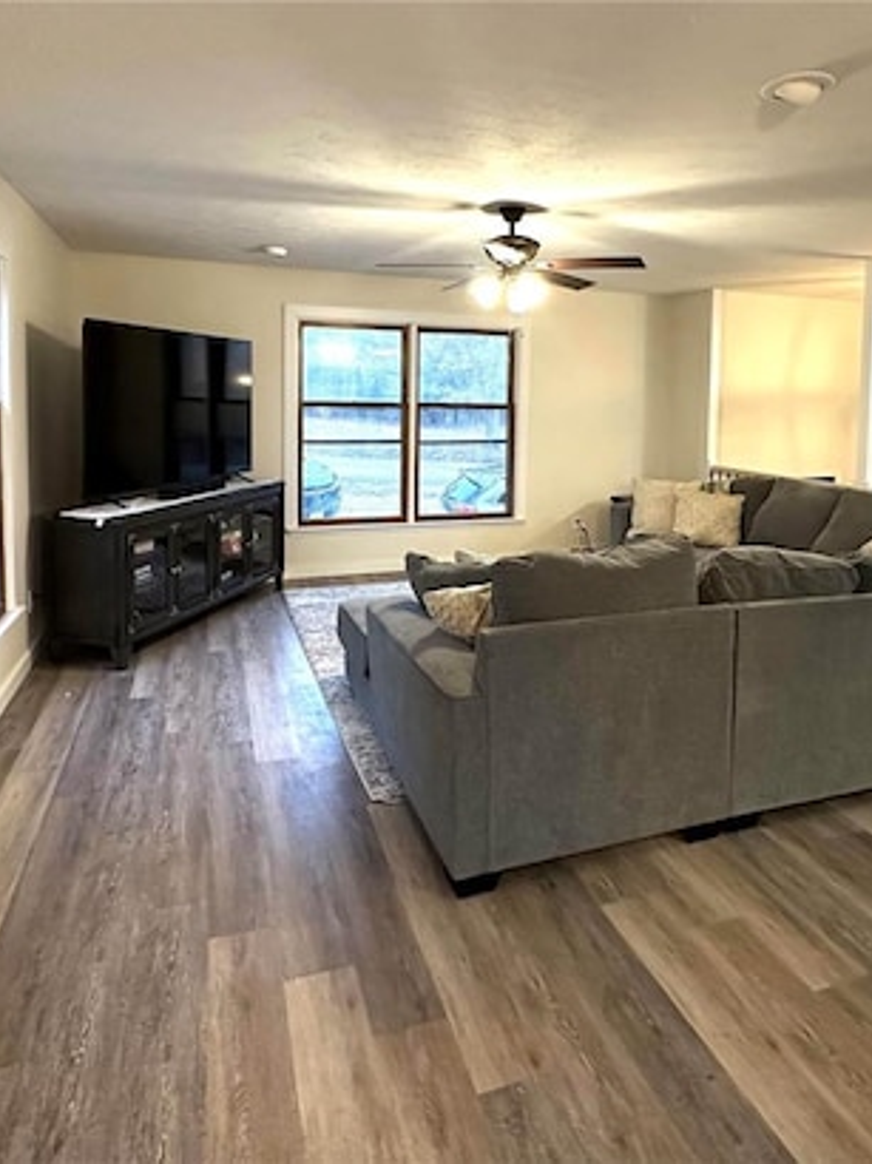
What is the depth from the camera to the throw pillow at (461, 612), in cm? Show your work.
Edges: (423, 605), (492, 605)
Physical size parallel to the image plane ~ 23.0 cm
Apparent size = 492 - 423 = 69 px
Focal length ~ 920 px
Depth = focal length * physical size / apparent size = 920 * 23.0 / 69 = 306.7 cm
